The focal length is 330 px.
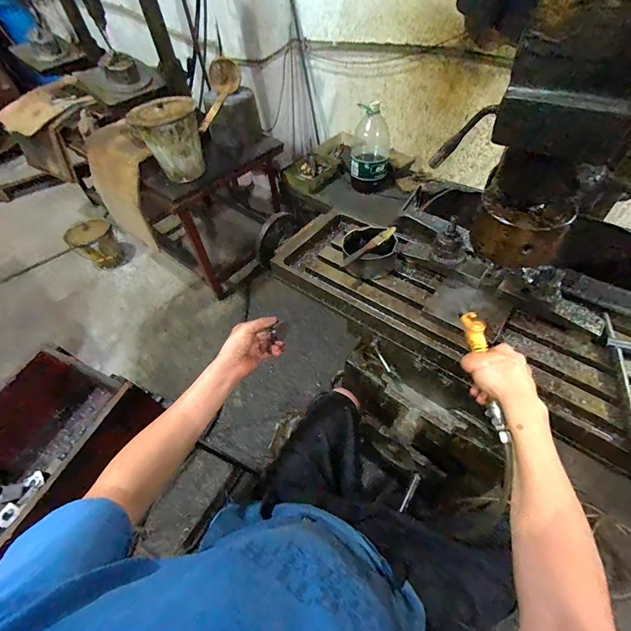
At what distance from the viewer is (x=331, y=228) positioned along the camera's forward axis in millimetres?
825

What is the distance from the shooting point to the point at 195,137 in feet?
4.30

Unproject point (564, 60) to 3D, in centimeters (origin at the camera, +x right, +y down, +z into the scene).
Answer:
(24.4, -25.0, 32.7)

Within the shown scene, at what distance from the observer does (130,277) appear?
81.58 inches

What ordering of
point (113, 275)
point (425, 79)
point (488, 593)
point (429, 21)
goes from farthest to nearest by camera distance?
1. point (113, 275)
2. point (425, 79)
3. point (429, 21)
4. point (488, 593)

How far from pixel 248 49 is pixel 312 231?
5.414ft

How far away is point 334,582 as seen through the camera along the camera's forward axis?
12.81 inches

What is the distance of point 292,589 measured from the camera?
291 millimetres

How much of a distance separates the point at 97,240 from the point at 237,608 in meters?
2.23

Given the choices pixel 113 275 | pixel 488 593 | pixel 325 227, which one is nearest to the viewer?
pixel 488 593

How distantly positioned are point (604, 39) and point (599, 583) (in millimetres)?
484

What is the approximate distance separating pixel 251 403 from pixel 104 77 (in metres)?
1.44

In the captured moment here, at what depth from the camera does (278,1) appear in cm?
168.5

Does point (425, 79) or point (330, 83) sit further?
point (330, 83)

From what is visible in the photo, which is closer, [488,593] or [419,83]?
[488,593]

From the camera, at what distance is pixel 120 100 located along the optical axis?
1.36 metres

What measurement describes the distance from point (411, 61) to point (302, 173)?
2.294 feet

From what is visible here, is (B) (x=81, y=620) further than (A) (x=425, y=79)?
No

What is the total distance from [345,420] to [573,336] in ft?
1.47

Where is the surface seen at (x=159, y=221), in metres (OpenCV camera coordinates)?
(-0.991, -0.602, 2.129)

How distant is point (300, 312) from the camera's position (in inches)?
63.72

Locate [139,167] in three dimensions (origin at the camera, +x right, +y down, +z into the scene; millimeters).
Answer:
(-770, -645, 1457)

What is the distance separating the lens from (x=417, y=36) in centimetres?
146.1
